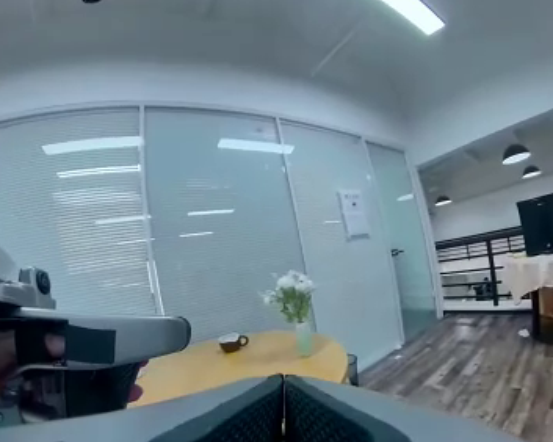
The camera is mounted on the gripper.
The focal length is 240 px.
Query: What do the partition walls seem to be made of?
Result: Glass panels with thin frames
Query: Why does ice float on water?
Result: Ice floats because it is less dense than liquid water.
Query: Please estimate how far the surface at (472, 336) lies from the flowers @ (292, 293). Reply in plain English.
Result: Around 2.32m.
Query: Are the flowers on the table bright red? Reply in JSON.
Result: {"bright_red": false, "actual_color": "white"}
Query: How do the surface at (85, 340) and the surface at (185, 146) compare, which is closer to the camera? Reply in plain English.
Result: The surface at (85, 340) is closest.
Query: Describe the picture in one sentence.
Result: A wide-angle view from a gripper shows a light wooden table with white flowers in a vase and a brown cup, in front of glass partition walls in an office-like room.
